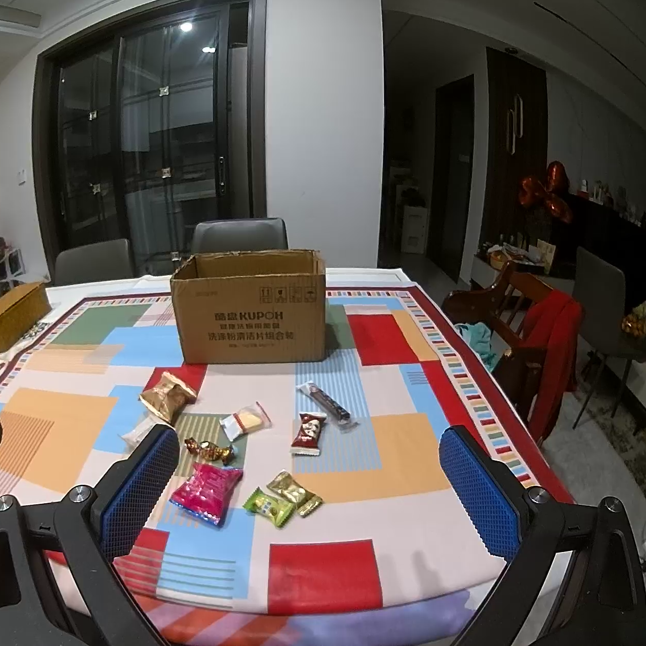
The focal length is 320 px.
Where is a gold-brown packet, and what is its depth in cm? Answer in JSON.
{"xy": [283, 485], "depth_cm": 31.0}
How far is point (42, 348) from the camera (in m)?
0.539
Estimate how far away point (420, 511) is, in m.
0.277
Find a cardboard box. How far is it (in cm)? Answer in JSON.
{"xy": [241, 306], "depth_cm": 45.3}
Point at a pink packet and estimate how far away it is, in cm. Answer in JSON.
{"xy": [203, 494], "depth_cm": 27.4}
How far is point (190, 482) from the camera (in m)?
0.279
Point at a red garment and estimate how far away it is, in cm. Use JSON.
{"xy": [551, 322], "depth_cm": 61.4}
